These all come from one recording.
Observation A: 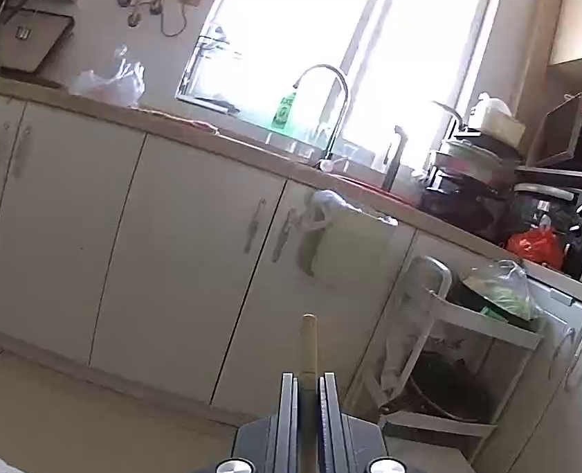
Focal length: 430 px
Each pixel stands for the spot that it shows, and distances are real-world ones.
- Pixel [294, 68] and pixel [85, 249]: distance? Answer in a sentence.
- The distance is about 3.4 ft.
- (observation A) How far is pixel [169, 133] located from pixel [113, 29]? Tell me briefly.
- ~2.6 ft
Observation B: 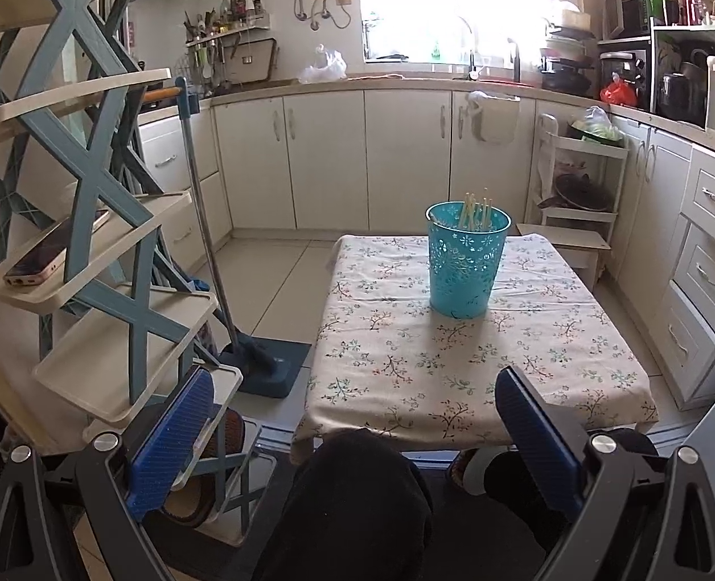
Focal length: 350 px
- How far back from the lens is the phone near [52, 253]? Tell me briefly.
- Depth: 0.9 ft.
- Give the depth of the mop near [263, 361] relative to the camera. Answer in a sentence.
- The camera is 3.1 ft from the mop near [263, 361].
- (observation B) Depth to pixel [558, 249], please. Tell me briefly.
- About 3.7 ft.
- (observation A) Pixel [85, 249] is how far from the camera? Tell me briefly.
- Looks like 3.4 ft.
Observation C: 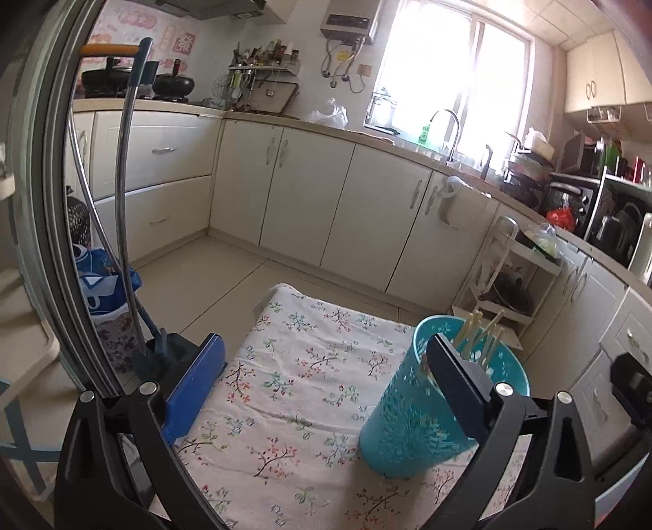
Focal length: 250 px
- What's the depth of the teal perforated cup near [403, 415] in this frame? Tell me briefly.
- Around 0.6 ft.
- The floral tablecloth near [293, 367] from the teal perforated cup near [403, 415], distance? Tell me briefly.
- Best guess: 0.6 ft.
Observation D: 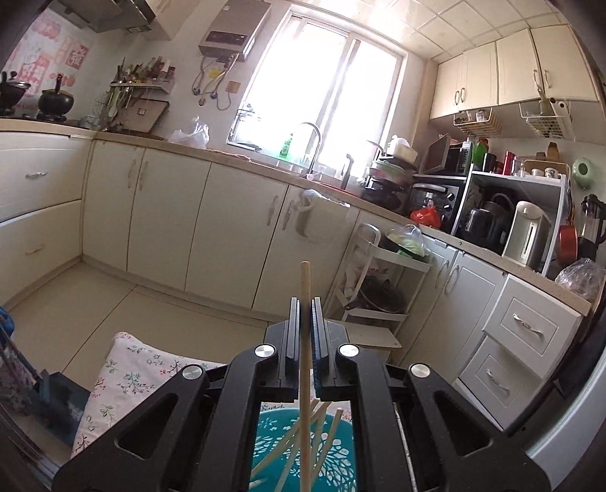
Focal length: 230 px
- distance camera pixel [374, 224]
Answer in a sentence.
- The depth is 3.8 ft.
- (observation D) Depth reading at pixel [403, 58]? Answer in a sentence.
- Its depth is about 4.7 ft.
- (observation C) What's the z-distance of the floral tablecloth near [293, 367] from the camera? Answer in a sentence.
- The floral tablecloth near [293, 367] sits about 1.0 ft away.
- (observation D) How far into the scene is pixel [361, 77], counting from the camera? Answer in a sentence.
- It's roughly 4.9 ft from the lens.
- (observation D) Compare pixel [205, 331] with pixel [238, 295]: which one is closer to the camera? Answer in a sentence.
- Pixel [205, 331] is nearer.
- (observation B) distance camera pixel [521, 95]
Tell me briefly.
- Maybe 3.9 ft.
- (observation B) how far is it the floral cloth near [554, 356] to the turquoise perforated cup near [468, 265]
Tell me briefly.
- 0.6 ft
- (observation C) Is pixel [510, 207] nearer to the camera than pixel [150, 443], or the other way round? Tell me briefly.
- Pixel [150, 443].
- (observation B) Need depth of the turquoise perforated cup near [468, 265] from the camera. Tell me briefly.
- Looks like 1.6 ft.
